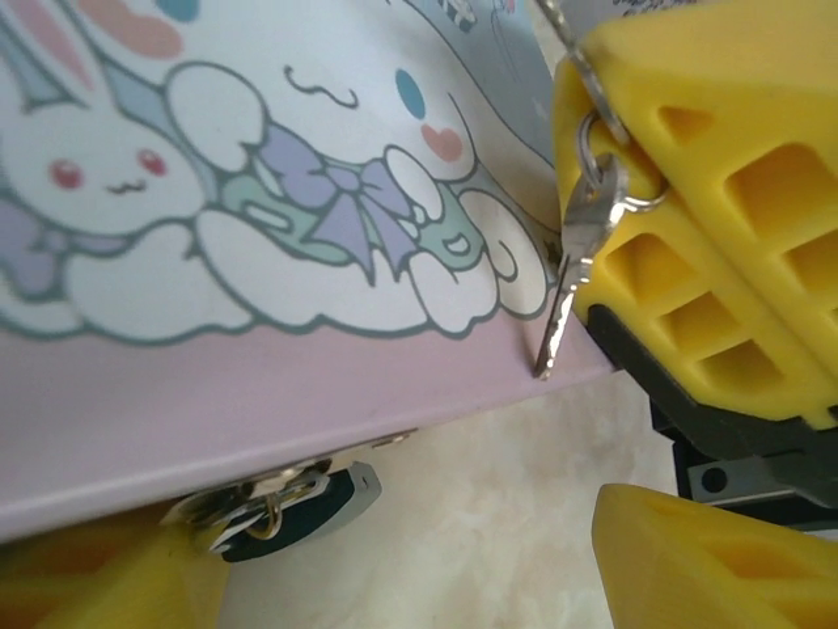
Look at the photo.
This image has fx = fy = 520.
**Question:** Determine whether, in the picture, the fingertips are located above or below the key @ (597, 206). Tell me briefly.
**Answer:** The fingertips appear below the key @ (597, 206) in the picture.

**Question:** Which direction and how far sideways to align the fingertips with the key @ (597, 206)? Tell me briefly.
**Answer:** 0.024 metres right, more or less.

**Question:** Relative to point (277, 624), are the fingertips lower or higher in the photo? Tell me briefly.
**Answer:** In the photo, the fingertips appear higher than point (277, 624).

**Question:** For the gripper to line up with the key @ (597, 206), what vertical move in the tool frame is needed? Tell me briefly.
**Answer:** Roughly 0.056 metres up.

